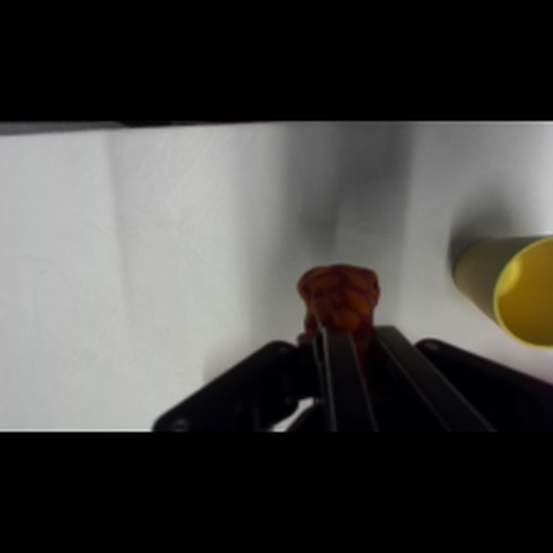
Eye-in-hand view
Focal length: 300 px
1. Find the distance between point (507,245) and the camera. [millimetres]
216 mm.
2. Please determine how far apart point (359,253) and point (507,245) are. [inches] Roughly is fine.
Looks like 4 in.
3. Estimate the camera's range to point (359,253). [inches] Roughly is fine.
Point (359,253) sits about 11 in away.
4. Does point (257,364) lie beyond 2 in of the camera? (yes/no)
Yes
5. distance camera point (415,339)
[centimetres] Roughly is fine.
Maybe 29 cm.
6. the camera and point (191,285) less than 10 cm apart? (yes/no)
No
